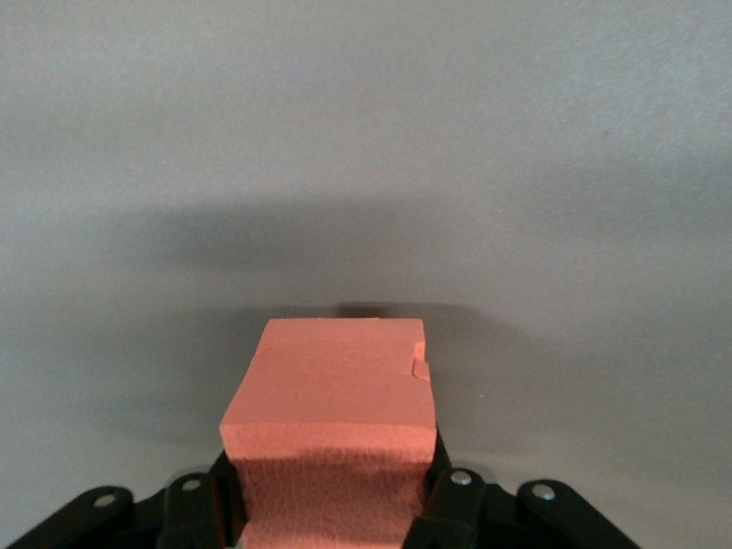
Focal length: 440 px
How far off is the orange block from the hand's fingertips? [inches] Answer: Around 1.6 inches.
